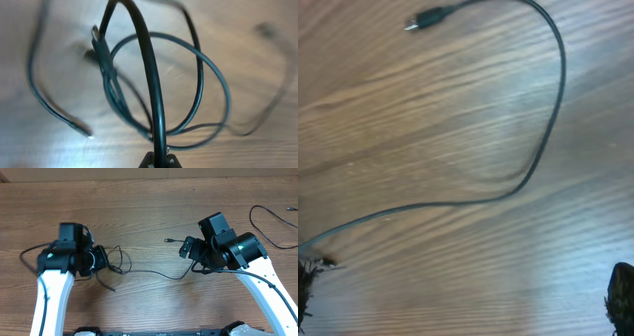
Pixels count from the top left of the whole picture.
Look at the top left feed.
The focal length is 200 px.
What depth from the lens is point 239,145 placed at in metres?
0.385

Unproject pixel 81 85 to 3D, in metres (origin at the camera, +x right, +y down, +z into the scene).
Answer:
(-0.084, 0.002, 0.261)

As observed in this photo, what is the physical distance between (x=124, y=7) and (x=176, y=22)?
7.4cm

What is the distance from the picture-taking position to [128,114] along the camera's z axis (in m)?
0.291

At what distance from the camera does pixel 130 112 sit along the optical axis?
291 millimetres

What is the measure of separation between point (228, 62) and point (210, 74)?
0.041 m

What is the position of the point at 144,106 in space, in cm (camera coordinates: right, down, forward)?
(-0.5, 3.3, 29.7)

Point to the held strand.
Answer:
(150, 72)

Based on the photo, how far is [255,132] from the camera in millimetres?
393

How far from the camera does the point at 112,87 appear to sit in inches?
10.80

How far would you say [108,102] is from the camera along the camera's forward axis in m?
0.277

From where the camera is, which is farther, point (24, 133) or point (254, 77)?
point (254, 77)

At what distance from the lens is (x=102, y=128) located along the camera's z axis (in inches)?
11.10

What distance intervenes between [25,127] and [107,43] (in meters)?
0.140

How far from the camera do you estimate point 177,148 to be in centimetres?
33.4

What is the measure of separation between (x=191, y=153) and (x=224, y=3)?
0.251 m

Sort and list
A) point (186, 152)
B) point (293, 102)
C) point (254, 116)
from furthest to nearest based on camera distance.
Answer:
point (293, 102), point (254, 116), point (186, 152)

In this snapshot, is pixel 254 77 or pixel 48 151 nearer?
pixel 48 151
